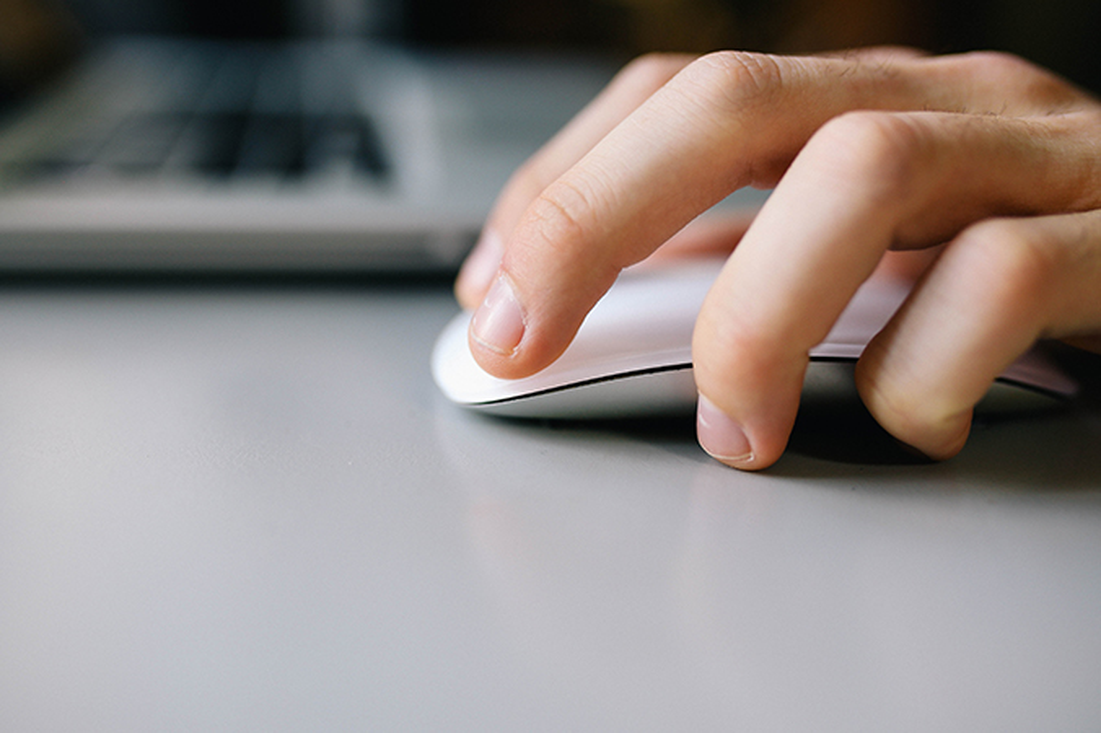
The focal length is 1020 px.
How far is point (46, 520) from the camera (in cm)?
14.3
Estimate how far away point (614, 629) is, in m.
0.126
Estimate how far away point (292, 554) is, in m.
0.137
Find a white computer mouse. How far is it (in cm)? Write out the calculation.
Pixel: (662, 354)
Endpoints: (432, 359), (1062, 373)
Span in the image = sqrt((1062 - 432)**2 + (373 - 359)**2) = 630 px
True span ~ 10.5 cm
Distance from the camera = focal length * true span / span in the image = 1020 * 10.5 / 630 = 17.0 cm
